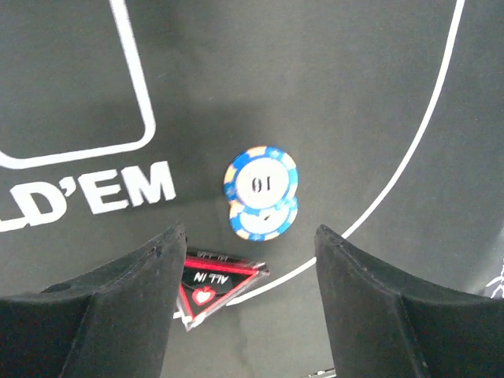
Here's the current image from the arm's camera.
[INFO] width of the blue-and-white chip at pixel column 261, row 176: 4 centimetres.
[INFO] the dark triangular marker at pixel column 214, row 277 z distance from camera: 19 centimetres.
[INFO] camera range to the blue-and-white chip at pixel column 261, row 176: 17 centimetres.
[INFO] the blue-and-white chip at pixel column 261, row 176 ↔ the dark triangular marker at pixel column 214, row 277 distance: 7 centimetres.
